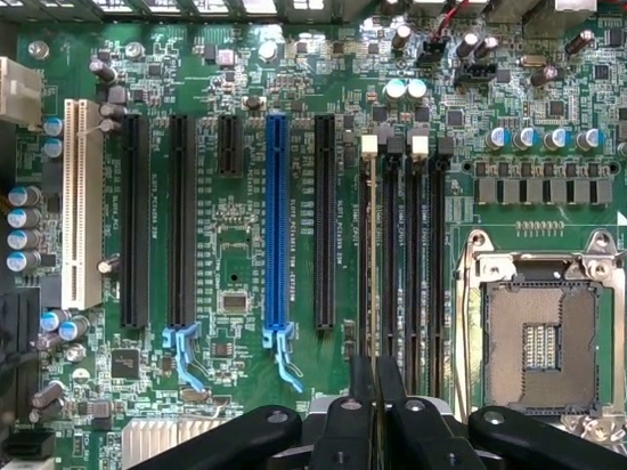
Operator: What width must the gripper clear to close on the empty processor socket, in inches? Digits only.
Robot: 2.0
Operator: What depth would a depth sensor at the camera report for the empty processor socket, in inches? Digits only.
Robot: 7.8
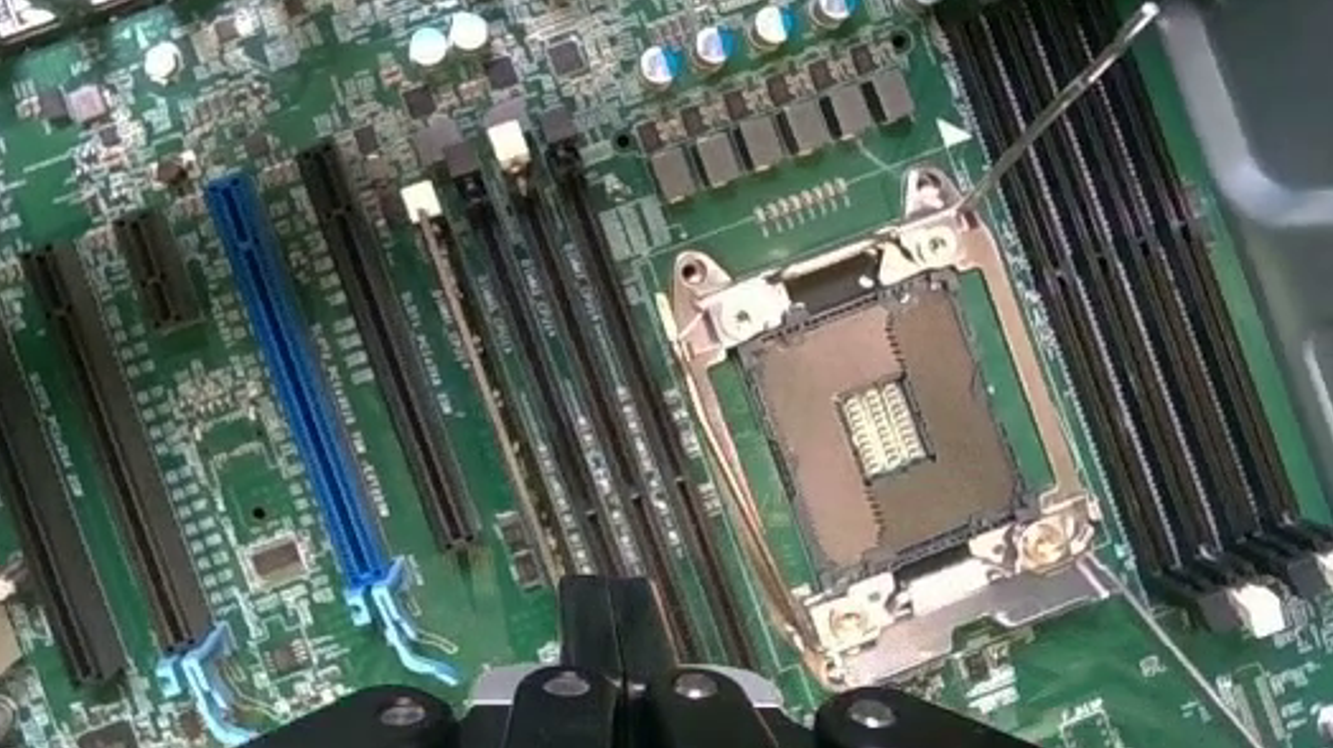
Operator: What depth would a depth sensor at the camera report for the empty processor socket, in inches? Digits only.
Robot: 8.8
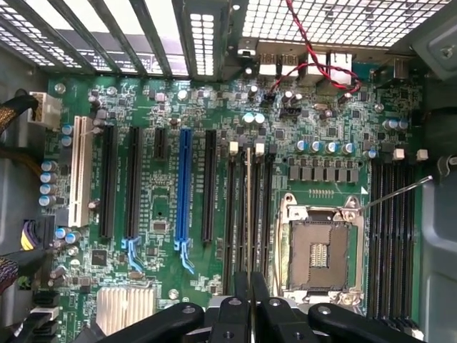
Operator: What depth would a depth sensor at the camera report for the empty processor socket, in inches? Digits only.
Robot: 9.4
